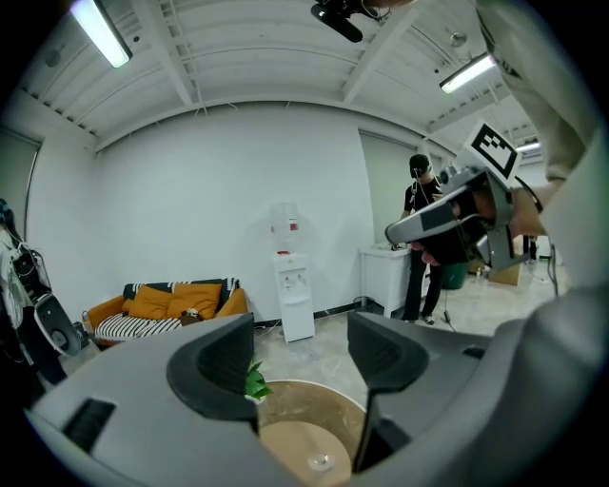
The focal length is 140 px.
> Find the depth of the person at x=423, y=247.
Somewhere near 0.16 meters.
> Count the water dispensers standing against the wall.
One
> Compared with the point at x=218, y=254, is the point at x=334, y=366 farther from the camera? Write 1 for yes and 0 for no.
0
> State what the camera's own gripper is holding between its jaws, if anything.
The gripper's jaws are open and holding nothing.
> The point at x=334, y=366 from the person at x=423, y=247, distance?
It comes to 1.28 meters.
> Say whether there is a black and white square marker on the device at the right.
Yes, there is
